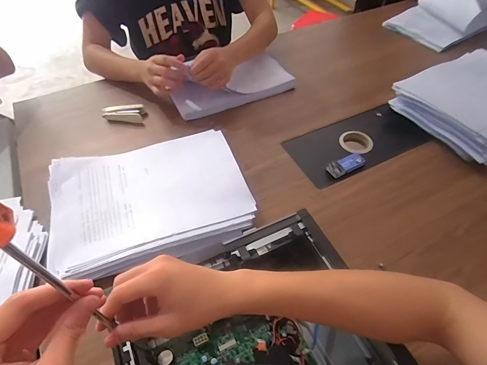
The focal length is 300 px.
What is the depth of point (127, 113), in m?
0.68
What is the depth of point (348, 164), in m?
0.59
